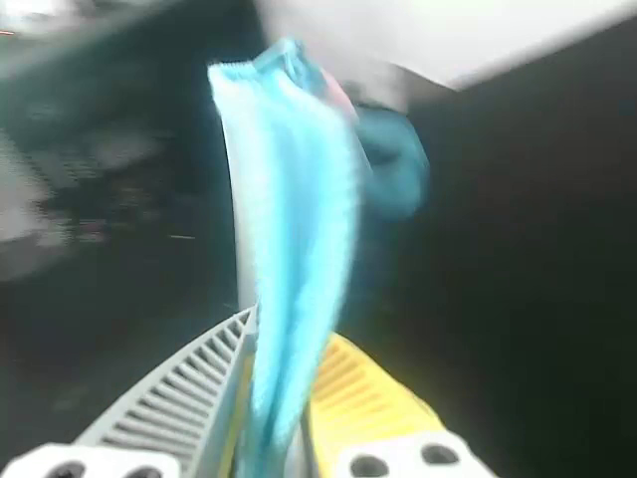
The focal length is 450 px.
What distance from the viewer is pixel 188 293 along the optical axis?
43.9 centimetres

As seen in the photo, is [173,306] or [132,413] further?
[173,306]

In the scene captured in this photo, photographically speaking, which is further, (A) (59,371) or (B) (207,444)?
(A) (59,371)

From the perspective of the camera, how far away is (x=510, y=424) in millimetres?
272

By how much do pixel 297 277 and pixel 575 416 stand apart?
243 millimetres

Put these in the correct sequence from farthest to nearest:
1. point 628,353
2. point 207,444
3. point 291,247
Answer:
1. point 628,353
2. point 291,247
3. point 207,444

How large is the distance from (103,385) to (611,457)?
0.34 metres

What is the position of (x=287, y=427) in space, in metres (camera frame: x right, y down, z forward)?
(-0.004, 0.041, 0.096)

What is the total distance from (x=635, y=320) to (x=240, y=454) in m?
0.30

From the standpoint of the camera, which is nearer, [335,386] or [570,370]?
[335,386]

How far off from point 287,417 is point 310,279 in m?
0.03

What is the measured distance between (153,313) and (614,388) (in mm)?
356

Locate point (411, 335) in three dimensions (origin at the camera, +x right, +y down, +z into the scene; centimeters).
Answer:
(7.6, 7.5, 33.2)

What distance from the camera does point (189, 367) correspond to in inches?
3.77

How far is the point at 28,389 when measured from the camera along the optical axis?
0.37 metres

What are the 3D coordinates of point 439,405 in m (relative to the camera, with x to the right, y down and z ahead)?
(0.085, 0.111, 0.292)

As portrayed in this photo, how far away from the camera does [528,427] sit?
0.27 metres

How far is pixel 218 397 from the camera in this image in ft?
0.29

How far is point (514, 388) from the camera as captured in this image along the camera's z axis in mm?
288

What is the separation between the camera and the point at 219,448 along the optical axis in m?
0.08

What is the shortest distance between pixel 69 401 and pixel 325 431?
33.2 cm

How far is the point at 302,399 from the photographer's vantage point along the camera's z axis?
96 mm

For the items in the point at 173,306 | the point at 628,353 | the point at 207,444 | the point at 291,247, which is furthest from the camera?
the point at 173,306
